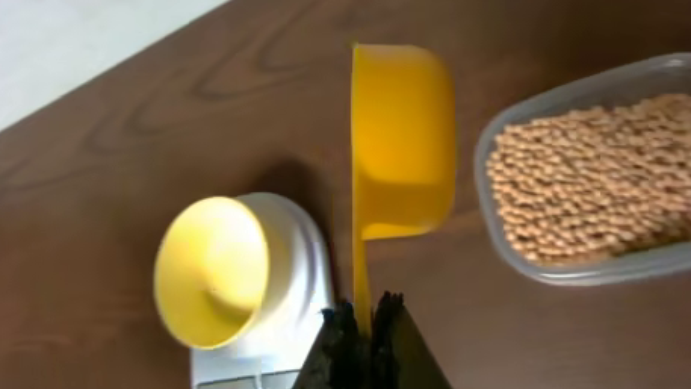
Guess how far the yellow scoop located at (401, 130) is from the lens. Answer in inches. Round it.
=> 4
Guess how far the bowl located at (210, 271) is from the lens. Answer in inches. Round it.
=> 18
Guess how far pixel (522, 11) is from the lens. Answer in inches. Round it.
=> 16
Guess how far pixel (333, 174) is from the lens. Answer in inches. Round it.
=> 18
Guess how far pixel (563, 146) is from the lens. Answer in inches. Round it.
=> 12
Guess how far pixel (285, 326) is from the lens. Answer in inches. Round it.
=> 16
